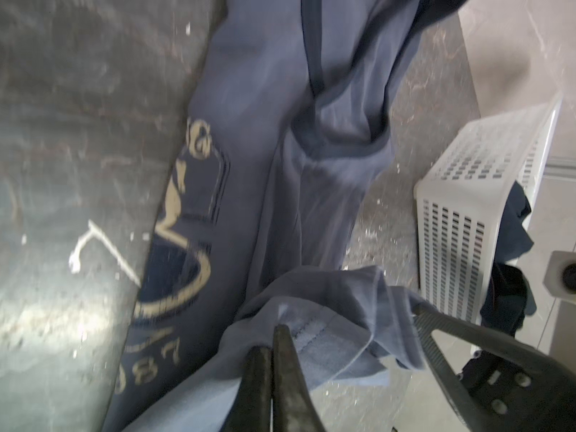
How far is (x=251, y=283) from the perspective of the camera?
174 millimetres

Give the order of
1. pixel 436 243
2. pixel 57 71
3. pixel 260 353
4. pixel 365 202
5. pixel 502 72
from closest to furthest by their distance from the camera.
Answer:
pixel 260 353 → pixel 57 71 → pixel 365 202 → pixel 436 243 → pixel 502 72

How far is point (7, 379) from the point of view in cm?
11.2

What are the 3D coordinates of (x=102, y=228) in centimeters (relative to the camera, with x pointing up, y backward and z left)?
(-0.6, -12.3, 10.0)

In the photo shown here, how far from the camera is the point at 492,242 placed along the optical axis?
0.301 metres

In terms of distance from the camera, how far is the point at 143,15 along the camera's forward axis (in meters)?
0.113

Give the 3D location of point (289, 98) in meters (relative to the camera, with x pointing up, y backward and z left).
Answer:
(0.078, -0.171, -0.001)

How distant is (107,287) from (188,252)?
1.83 inches

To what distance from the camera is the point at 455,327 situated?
17.8cm

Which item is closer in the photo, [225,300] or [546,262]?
[225,300]

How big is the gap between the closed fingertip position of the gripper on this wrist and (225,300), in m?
0.089

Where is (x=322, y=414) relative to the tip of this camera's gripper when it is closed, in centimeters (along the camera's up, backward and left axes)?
(-20.9, -25.2, -5.3)

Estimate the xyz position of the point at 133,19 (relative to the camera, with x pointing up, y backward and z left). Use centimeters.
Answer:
(9.0, -11.1, 7.6)

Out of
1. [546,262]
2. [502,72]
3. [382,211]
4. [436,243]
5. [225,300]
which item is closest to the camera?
[225,300]

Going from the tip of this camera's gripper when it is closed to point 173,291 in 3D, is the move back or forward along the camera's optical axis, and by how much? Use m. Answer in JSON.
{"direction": "forward", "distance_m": 0.059}

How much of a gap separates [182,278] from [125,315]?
0.122 feet

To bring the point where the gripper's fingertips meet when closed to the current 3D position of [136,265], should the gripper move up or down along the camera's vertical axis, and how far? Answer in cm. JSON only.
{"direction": "up", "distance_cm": 2.1}

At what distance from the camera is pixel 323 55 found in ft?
0.558

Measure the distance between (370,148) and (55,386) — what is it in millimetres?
254

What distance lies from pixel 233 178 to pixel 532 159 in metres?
0.526

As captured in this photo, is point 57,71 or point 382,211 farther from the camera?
point 382,211

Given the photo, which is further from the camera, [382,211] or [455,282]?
[455,282]

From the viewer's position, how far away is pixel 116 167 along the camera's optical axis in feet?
0.397

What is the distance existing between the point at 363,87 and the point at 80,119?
0.618 ft

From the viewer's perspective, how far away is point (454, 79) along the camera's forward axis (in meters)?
0.375

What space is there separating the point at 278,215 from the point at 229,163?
49 millimetres

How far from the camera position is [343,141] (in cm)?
19.3
